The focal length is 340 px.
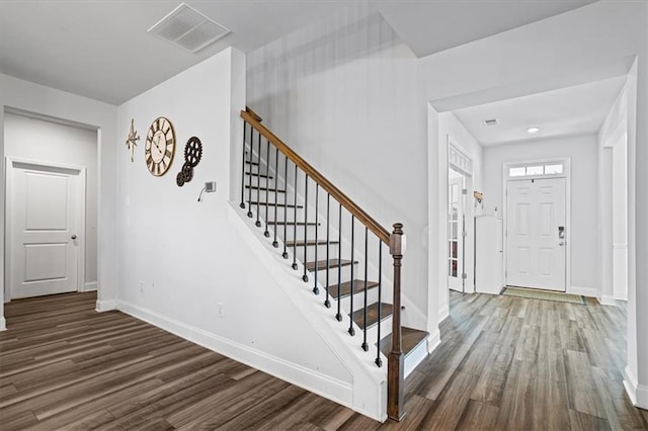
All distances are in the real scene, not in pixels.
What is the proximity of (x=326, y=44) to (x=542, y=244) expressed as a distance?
500cm

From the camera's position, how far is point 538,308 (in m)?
4.59

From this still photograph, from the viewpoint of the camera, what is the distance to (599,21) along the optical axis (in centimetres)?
224

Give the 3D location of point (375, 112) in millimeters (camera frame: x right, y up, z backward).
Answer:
(512, 1029, -3373)

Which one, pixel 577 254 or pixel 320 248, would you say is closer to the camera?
pixel 320 248

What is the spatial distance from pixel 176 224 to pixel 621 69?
156 inches

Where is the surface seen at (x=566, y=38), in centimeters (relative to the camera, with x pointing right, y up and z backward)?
(169, 123, -234)

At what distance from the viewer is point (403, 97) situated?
3.19 m

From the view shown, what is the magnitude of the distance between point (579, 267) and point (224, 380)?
5.77 meters

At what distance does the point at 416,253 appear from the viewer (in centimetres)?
311

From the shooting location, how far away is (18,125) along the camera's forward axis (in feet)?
16.4

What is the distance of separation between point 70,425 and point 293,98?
11.5 feet

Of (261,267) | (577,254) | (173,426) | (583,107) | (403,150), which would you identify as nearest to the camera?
(173,426)

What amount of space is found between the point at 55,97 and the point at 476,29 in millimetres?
4569

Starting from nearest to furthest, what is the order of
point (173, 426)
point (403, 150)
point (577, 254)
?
point (173, 426), point (403, 150), point (577, 254)

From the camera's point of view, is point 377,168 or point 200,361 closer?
point 200,361

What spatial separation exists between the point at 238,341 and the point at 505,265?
17.1 ft

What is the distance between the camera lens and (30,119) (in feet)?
16.8

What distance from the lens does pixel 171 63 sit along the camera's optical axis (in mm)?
3340

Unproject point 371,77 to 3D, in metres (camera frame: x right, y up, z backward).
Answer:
(0.48, 1.40, -3.41)

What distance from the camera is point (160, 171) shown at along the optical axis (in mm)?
3742

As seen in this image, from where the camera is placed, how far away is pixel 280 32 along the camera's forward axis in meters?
2.81

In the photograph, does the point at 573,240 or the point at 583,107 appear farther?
the point at 573,240
